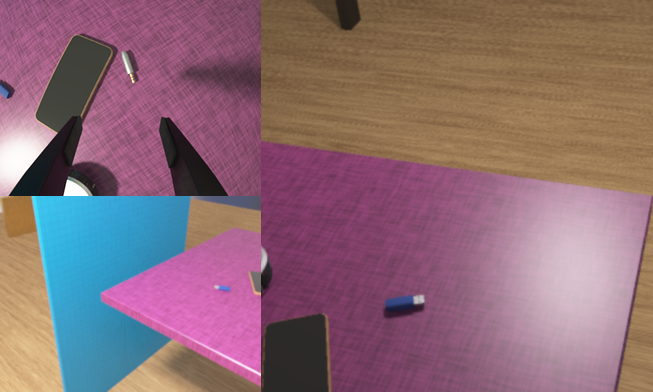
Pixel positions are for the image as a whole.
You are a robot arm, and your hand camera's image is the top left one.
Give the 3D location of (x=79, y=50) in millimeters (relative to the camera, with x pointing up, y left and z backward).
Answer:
(70, 75, -225)

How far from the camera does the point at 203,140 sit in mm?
226

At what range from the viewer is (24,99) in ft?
0.756

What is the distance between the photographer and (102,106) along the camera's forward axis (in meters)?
0.229

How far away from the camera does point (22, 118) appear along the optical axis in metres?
0.229

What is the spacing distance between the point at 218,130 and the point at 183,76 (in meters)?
0.101

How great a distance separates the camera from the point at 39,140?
0.227 m

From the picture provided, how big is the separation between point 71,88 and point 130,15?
147 millimetres

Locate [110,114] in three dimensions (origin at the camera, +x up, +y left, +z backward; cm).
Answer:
(-2.4, 2.9, -22.9)

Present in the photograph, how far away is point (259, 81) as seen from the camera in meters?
0.230

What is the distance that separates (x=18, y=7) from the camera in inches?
9.42

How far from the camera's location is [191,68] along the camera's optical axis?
232mm

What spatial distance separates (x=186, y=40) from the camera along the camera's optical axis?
23.4 centimetres

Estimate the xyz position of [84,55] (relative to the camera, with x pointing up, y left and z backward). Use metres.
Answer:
(0.062, 0.067, -0.225)
